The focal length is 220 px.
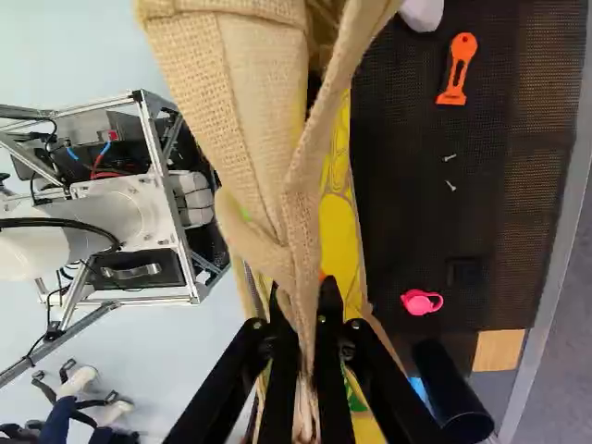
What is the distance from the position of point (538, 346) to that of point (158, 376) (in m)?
1.895

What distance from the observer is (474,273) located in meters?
0.441

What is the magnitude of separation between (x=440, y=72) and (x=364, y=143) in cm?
15.2

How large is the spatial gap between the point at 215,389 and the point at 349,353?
0.069 metres

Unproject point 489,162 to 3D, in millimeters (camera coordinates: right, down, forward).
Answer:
(318, -119, 375)

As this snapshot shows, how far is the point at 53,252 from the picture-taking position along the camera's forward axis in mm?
356

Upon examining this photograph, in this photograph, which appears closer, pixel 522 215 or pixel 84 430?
pixel 522 215

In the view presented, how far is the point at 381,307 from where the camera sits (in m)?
0.485

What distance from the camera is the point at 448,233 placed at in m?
0.421

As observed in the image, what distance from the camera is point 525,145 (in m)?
0.361

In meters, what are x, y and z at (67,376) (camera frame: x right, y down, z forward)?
(-1.624, 0.986, 1.433)

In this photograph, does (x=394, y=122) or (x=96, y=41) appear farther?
(x=96, y=41)

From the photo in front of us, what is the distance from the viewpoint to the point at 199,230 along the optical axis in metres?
0.775

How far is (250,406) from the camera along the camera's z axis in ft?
4.839

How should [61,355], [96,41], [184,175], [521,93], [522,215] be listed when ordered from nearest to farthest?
[521,93] < [522,215] < [184,175] < [96,41] < [61,355]

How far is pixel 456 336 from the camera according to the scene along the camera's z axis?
19.32 inches

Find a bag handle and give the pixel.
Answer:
[298, 217]

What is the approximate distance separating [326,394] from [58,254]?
1.688ft
